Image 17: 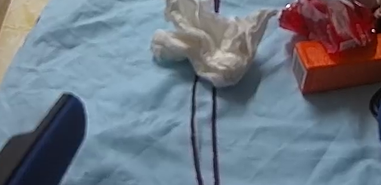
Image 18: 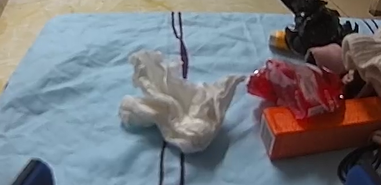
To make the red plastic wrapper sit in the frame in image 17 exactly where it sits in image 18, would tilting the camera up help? yes
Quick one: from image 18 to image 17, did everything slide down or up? up
